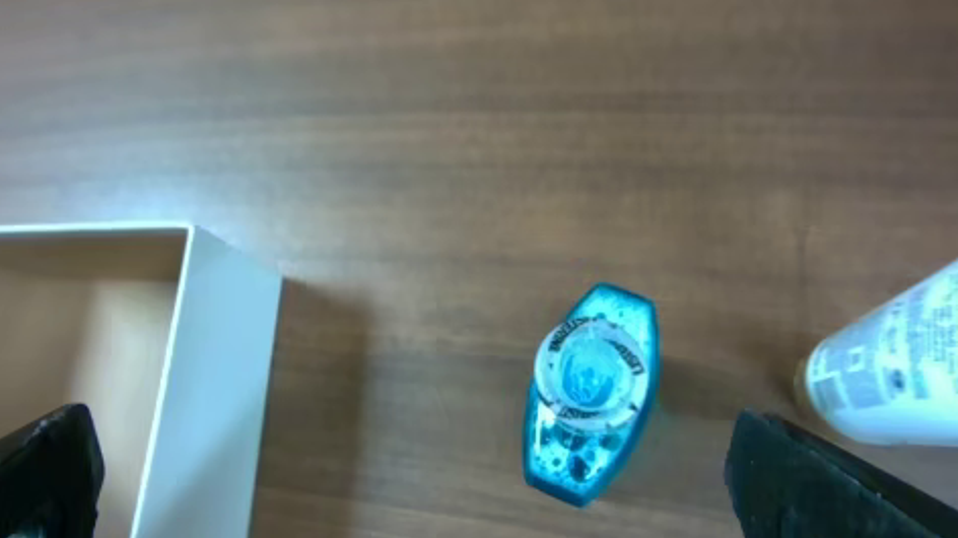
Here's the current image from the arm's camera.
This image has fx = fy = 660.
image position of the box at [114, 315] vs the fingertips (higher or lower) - higher
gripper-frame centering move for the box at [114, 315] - left by 8.2 inches, down by 6.9 inches
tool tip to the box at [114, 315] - 15.4 inches
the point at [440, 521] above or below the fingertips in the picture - below
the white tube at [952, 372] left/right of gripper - right
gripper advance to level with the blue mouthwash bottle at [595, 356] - 3.1 inches
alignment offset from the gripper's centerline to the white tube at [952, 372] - right by 6.1 inches, down by 2.2 inches
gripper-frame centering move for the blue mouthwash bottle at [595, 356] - right by 1.8 inches, down by 1.8 inches
